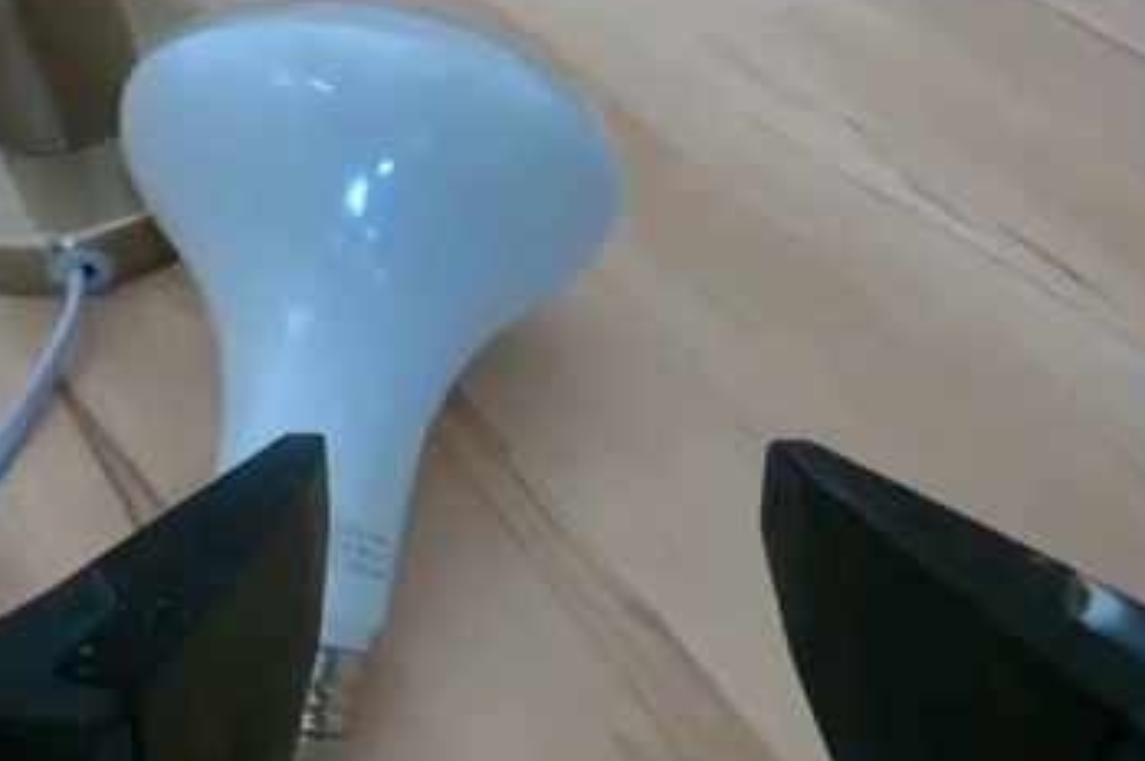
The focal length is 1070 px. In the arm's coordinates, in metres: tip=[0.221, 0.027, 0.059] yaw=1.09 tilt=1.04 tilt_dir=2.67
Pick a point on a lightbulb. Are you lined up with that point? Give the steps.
Lightbulb: pixel (369, 162)
Where the gripper would land if lowered vertically: (530, 666)
Gap right in the image: about -0.023 m
Gap up in the image: about 0.056 m
Image right, in the arm's axes = (cos(yaw), sin(yaw)) = (cos(1.09), sin(1.09)) = (0.462, 0.887)
Image up, in the arm's axes = (-sin(yaw), cos(yaw)) = (-0.887, 0.462)
Move = gap right * image right + gap up * image up = -0.023 * (0.462, 0.887) + 0.056 * (-0.887, 0.462) = (-0.060, 0.005) m
New position = tip + move = (0.221, 0.027) + (-0.060, 0.005) = (0.161, 0.032) m
Length of the move = sqrt((-0.060)^2 + 0.005^2) = 0.060 m
Lined up (within 0.02 m)? 0.060 >= 0.02, so no
